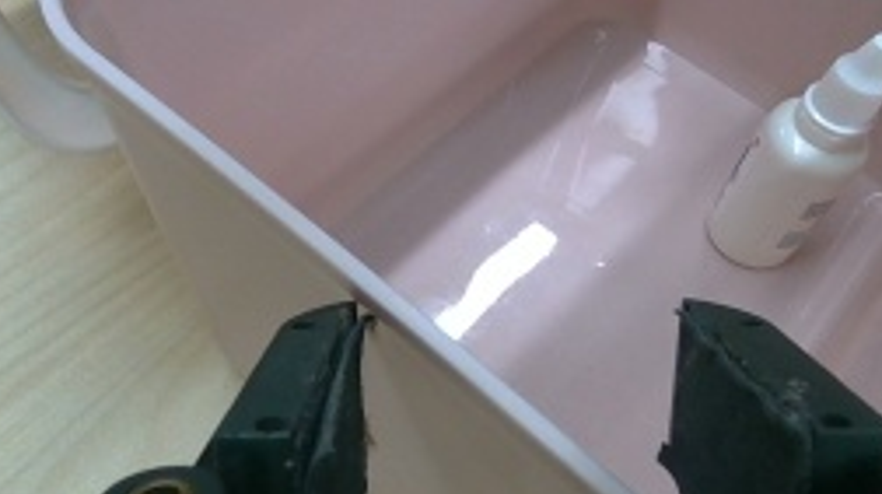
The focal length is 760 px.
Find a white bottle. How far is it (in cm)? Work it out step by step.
Location: (803, 155)
Edge pixels: (772, 116), (849, 177)
Size in the image = √((849 − 772)² + (177 − 116)²) = 98 px
Real size ≈ 2.8 cm
Depth = focal length × real size ÷ size in the image = 760 × 2.8 ÷ 98 = 21.7 cm
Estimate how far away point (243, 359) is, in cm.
20.1
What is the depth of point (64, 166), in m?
0.254
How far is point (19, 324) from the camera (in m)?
0.225
